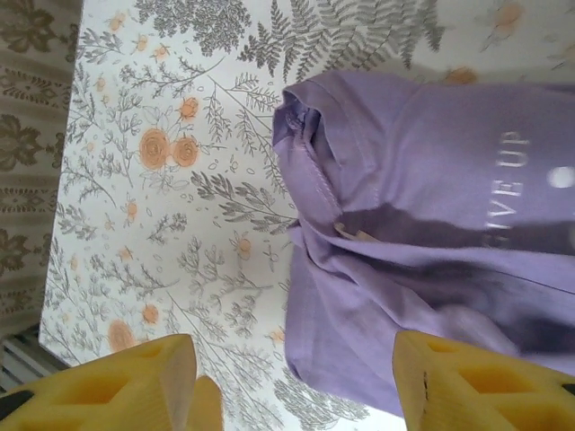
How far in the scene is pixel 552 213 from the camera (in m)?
0.167

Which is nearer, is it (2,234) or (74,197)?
(74,197)

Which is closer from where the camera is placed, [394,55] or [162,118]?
[394,55]

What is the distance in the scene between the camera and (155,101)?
335mm

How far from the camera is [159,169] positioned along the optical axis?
1.102ft

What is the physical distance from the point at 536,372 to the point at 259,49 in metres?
0.281

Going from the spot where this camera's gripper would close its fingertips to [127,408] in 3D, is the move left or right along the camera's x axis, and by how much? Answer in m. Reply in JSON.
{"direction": "left", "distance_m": 0.029}

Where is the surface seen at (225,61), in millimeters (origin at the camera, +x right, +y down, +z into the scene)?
(-56, -131, 298)

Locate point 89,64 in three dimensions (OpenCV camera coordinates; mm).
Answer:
(-219, -165, 378)

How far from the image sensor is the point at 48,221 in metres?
0.485

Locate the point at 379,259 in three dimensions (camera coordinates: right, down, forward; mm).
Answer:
(47, 23, 185)

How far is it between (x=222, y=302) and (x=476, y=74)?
25.6cm

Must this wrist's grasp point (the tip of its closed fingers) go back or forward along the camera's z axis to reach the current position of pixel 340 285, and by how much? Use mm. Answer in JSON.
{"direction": "forward", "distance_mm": 90}

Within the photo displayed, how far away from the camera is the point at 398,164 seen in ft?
0.646

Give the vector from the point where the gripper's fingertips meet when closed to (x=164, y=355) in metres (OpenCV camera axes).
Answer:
(-0.029, -0.005, -0.016)

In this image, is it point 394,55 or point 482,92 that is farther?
point 394,55

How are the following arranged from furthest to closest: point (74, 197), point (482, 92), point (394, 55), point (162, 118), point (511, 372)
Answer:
point (74, 197), point (162, 118), point (394, 55), point (482, 92), point (511, 372)

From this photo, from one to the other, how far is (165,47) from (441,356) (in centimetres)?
34.9

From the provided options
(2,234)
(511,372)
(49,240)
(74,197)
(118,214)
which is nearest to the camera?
(511,372)

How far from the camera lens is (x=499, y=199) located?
0.173 meters

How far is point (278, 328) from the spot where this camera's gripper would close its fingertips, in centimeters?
19.8

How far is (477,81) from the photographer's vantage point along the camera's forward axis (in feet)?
0.704

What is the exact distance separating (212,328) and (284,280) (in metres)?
0.088

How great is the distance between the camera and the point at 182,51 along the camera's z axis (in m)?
0.319

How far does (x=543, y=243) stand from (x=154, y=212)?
30.7cm

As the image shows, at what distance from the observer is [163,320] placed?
33.9 cm

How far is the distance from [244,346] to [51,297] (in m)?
0.281
